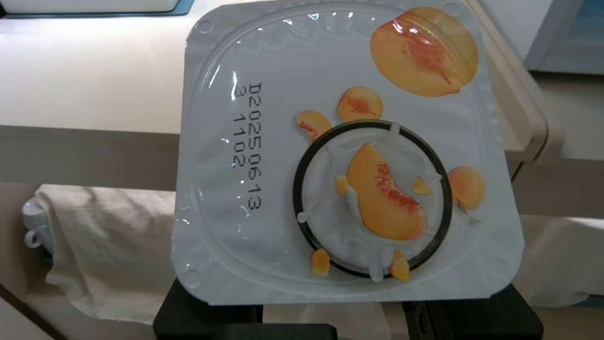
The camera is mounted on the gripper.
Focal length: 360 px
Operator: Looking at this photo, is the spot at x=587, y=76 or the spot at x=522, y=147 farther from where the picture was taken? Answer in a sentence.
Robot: From the camera's viewpoint, the farther of the spot at x=587, y=76 and the spot at x=522, y=147 is the spot at x=587, y=76.
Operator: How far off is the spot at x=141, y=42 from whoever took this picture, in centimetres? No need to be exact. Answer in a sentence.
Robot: Seen from the camera, the spot at x=141, y=42 lies at a depth of 52 centimetres.
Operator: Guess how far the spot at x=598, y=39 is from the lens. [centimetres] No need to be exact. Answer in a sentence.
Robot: The estimated depth of the spot at x=598, y=39 from the camera is 42 centimetres.
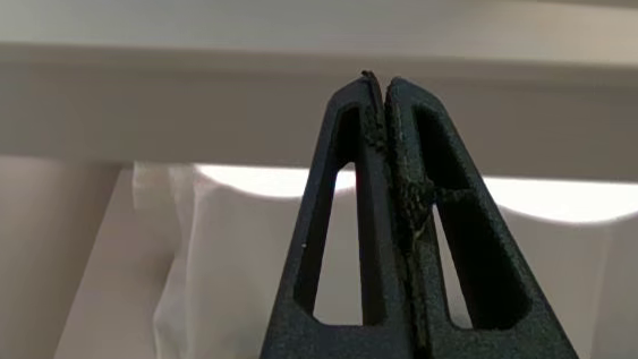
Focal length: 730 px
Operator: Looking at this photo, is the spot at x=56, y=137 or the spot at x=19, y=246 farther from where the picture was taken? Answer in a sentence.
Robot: From the camera's viewpoint, the farther of the spot at x=56, y=137 and the spot at x=19, y=246 is the spot at x=19, y=246.
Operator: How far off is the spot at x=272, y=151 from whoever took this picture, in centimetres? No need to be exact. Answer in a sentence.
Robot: Seen from the camera, the spot at x=272, y=151 lies at a depth of 45 centimetres.
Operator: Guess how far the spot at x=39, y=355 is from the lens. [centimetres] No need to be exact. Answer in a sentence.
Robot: The estimated depth of the spot at x=39, y=355 from the camera is 78 centimetres.
